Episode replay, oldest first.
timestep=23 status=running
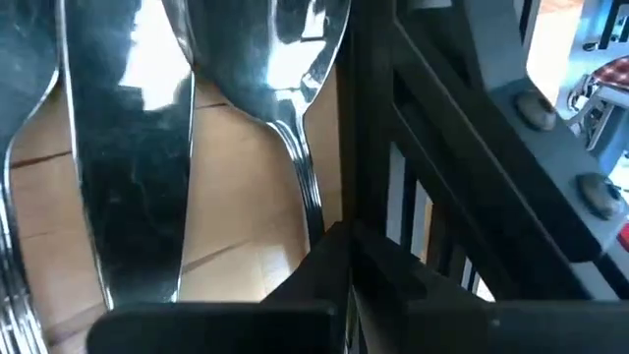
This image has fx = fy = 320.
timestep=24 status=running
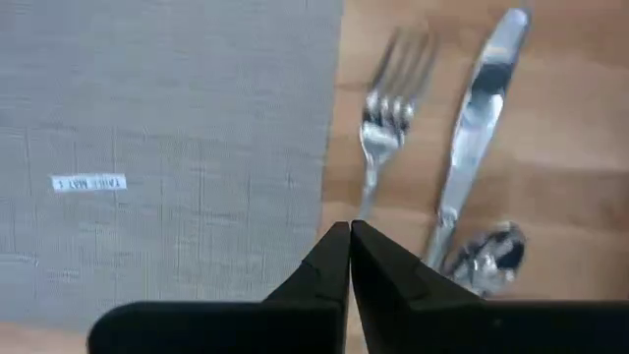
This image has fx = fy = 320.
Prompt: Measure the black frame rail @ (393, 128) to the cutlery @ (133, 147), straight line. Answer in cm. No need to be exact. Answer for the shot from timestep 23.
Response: Best guess: 6 centimetres.

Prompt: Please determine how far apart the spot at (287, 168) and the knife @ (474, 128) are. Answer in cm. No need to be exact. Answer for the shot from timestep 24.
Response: Best guess: 11 centimetres.

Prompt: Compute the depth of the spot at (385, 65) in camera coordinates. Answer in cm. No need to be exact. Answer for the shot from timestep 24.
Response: The camera is 18 centimetres from the spot at (385, 65).

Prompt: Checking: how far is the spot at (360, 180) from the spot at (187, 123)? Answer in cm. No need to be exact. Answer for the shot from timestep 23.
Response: That's roughly 5 centimetres.

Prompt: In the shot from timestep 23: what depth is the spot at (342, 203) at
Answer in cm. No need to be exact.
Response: I'd estimate 11 centimetres.

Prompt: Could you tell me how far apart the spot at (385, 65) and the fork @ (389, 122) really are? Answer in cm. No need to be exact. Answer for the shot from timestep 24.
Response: 3 centimetres

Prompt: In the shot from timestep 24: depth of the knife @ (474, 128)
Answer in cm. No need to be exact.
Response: 18 centimetres from the camera.

